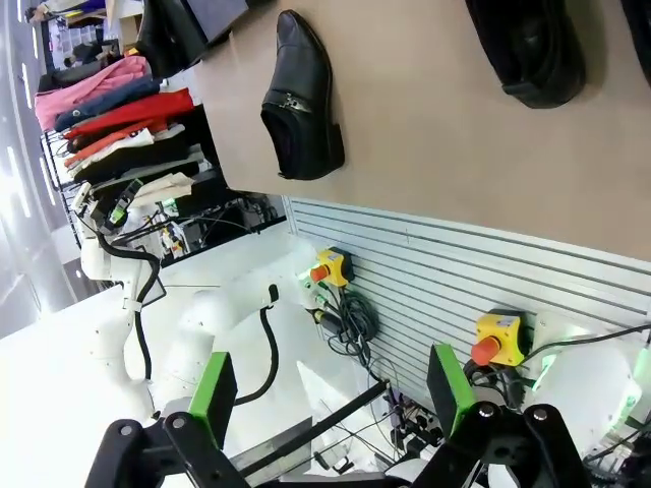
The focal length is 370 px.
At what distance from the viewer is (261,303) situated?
98.0 centimetres

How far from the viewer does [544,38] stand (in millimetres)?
206

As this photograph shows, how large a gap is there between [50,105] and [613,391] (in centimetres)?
240.1

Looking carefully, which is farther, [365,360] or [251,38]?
[365,360]

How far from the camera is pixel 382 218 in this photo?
2.550ft

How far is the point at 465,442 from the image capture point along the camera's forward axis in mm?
87

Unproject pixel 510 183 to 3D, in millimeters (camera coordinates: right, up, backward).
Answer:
(196, 71, -356)

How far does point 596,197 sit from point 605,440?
0.416m

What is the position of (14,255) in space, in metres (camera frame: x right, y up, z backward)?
(-3.648, -0.058, -3.239)

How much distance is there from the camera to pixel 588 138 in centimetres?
26.3

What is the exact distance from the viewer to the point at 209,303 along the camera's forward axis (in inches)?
35.34

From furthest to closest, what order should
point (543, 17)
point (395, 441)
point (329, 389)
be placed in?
point (329, 389) → point (395, 441) → point (543, 17)

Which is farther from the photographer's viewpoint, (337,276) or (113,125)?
(113,125)

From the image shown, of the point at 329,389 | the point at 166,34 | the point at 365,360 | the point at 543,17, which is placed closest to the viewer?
the point at 543,17

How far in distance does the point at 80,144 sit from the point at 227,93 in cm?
138.0

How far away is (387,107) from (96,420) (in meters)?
1.430

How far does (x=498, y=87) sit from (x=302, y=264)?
768 mm

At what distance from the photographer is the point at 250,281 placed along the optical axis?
973mm

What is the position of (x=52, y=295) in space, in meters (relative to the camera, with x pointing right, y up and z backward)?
(-3.871, -0.632, -4.208)

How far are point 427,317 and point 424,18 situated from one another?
60.2 cm

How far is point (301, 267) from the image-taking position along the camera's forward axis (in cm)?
101.5

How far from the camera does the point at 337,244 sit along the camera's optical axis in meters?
0.975

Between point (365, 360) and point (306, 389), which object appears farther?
point (306, 389)
